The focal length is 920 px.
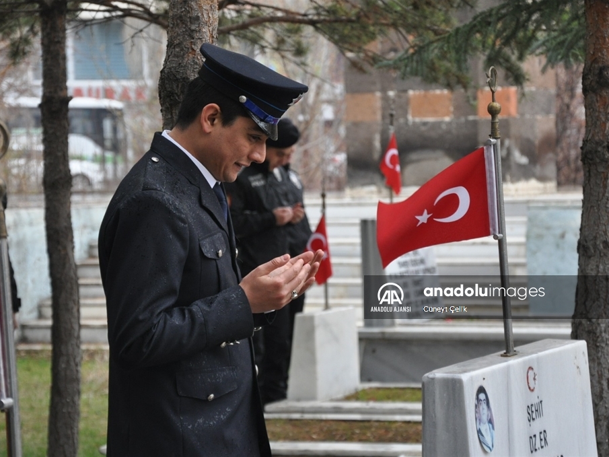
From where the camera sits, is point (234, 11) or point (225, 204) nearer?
point (225, 204)

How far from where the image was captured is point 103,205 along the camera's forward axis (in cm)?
1373

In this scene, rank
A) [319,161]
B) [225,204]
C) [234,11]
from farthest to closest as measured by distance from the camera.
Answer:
[319,161] > [234,11] > [225,204]

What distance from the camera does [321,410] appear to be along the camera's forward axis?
7.00 meters

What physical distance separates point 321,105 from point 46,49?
548 inches

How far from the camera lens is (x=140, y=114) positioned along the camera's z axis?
1942 centimetres

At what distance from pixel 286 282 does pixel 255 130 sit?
1.54 feet

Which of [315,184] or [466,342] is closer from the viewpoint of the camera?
[466,342]

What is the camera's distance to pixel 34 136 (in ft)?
59.0

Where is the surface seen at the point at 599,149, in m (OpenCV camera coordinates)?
(1.42, -0.38, 4.44)

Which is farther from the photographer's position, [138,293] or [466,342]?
[466,342]

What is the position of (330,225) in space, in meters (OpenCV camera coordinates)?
(0.35, -0.04, 12.45)

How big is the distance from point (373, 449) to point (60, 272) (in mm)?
2218

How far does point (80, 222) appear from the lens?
41.6 feet

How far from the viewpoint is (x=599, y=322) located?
4516 millimetres

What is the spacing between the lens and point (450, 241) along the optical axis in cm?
368

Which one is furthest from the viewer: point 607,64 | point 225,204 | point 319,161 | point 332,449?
point 319,161

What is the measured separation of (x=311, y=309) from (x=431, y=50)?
514 cm

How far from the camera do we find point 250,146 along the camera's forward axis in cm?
276

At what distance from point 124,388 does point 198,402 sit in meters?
0.23

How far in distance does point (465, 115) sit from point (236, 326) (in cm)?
1130

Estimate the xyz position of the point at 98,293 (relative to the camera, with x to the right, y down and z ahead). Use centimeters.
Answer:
(-265, 83, 1191)

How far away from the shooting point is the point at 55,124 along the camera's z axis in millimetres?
5661
